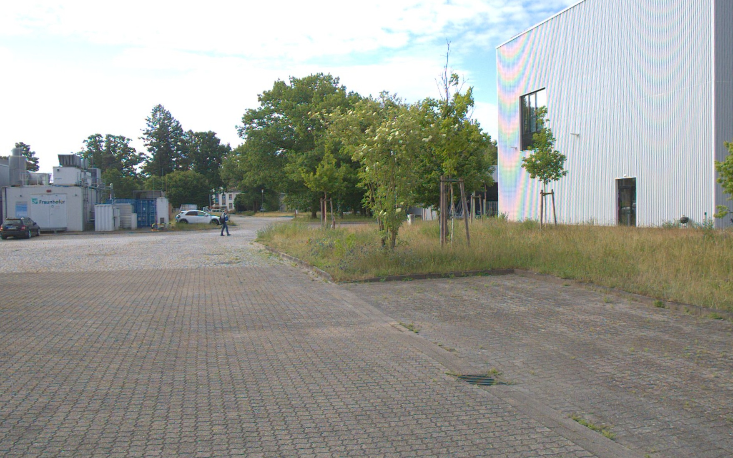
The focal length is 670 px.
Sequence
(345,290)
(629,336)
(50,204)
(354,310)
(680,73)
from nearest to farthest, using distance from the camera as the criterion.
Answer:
(629,336) < (354,310) < (345,290) < (680,73) < (50,204)

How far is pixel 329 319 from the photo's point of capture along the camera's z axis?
10.4m

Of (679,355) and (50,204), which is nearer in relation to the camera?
(679,355)

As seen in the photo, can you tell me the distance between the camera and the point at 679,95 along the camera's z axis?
3577 cm

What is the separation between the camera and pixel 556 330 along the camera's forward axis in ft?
29.7

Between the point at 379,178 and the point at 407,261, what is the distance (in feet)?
6.94

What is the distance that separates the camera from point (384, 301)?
39.2 ft

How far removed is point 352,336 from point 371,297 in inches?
140

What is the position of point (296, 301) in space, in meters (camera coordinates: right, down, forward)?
(-1.27, 1.26, 12.26)

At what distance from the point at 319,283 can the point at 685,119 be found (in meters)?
28.0

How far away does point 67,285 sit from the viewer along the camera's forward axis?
15029mm

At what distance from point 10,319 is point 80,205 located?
1875 inches

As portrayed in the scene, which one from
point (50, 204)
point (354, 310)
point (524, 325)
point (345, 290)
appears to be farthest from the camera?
point (50, 204)

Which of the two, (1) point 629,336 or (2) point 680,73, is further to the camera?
(2) point 680,73

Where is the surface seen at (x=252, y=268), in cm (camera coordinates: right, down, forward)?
(-315, 103, 1854)

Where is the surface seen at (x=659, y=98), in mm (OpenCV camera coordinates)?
(16299, -6891, 37398)

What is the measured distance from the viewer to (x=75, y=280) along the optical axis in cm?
1603

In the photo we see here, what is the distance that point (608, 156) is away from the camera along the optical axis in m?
42.2

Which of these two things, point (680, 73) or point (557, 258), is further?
point (680, 73)

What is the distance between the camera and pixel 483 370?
713 cm

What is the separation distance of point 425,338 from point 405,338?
0.87 feet

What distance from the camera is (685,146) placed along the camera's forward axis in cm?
3548

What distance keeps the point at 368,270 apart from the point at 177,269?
19.8 feet
